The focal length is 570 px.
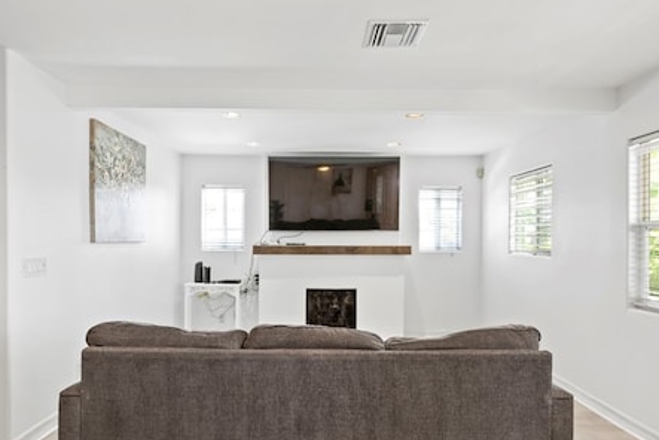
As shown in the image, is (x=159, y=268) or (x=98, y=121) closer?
(x=98, y=121)

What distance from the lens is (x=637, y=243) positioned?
12.9ft

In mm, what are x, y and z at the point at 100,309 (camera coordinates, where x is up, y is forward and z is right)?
(-730, 4604, -1856)

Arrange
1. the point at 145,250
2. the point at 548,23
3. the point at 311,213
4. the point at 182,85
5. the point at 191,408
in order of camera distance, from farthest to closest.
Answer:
the point at 311,213, the point at 145,250, the point at 182,85, the point at 548,23, the point at 191,408

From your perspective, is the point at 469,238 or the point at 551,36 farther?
the point at 469,238

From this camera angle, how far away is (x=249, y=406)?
2.30m

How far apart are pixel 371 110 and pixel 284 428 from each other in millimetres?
2377

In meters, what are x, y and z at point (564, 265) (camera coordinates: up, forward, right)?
(-0.39, 4.90, 2.01)

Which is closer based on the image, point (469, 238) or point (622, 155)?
point (622, 155)

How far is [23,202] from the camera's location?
341cm

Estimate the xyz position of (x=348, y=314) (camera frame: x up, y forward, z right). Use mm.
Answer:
(-1029, 6205, 210)

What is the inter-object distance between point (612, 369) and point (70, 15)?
412cm

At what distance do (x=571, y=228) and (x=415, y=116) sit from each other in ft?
5.21

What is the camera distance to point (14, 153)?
333 cm

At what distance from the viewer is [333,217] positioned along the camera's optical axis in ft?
23.1

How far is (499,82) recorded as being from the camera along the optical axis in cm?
390

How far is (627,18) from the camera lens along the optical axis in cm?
280

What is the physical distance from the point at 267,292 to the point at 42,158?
3.05m

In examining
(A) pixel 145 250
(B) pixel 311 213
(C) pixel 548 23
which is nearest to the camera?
(C) pixel 548 23

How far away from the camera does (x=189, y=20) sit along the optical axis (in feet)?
9.23

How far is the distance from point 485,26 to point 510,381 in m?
1.74

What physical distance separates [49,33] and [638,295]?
13.1 ft

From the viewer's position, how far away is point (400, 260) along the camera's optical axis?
20.5ft
